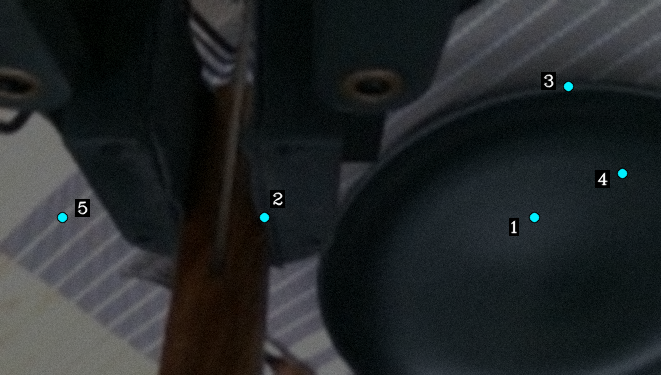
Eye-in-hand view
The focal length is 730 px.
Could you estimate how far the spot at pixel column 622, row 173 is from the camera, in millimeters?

322 mm

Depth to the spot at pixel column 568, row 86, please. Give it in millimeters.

280 mm

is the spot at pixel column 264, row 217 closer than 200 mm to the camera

yes

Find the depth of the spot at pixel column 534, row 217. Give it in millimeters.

339 mm

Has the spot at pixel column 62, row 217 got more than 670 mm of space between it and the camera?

no

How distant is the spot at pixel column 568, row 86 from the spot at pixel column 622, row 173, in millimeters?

65 mm

